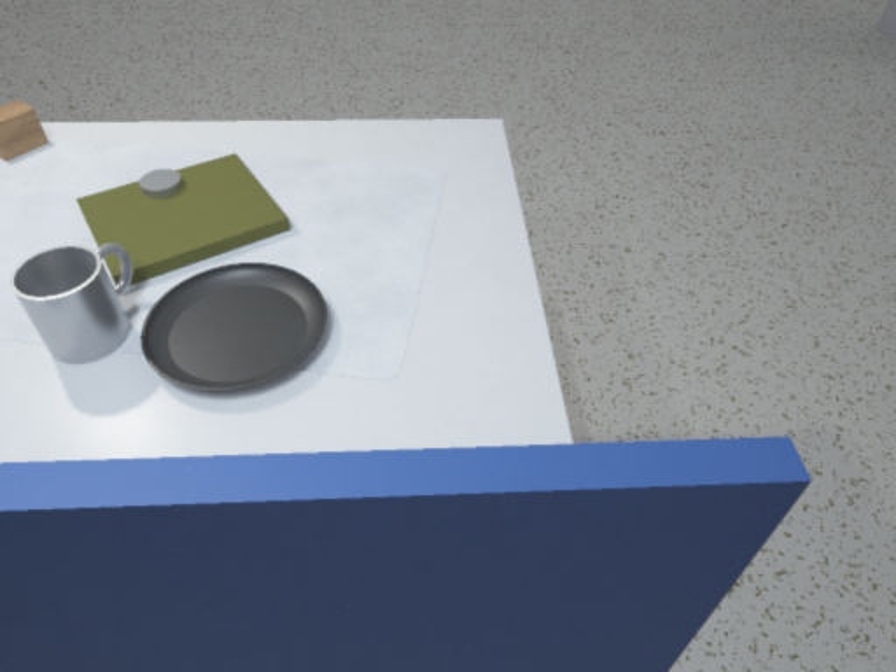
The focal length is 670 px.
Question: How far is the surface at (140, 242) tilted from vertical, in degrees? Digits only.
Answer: 90

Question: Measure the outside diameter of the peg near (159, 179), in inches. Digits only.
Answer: 1.8

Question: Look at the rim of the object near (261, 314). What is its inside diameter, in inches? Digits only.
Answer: 6.6

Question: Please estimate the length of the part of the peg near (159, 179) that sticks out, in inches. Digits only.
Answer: 0.4

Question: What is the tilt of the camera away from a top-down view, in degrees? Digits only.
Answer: 44

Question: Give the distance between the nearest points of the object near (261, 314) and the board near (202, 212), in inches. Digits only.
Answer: 1.5

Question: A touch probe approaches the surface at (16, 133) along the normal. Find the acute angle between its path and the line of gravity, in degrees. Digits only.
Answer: 90

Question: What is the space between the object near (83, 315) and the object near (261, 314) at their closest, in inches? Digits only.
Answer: 0.7

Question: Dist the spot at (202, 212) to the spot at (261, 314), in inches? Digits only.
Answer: 6.9

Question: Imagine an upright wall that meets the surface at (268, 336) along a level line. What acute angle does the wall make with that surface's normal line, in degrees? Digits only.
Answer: 0

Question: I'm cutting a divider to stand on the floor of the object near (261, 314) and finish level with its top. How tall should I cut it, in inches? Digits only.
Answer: 0.5

